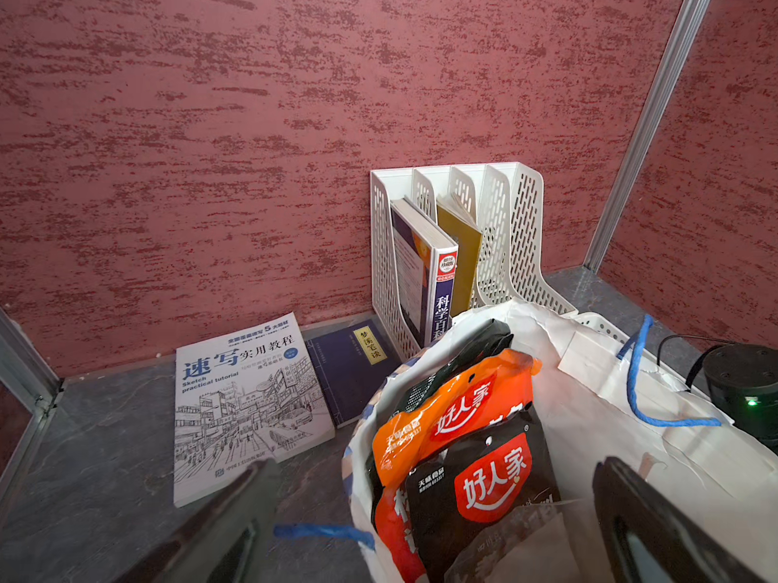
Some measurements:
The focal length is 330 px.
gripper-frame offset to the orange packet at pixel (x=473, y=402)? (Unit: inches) right by 1.4, then down by 5.2, then forward by 6.3
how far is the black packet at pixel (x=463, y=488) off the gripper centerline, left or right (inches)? right by 0.9
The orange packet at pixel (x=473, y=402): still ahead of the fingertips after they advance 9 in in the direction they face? no
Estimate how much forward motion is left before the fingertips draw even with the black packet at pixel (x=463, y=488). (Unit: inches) 4.6
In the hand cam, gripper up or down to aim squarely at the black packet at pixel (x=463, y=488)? down
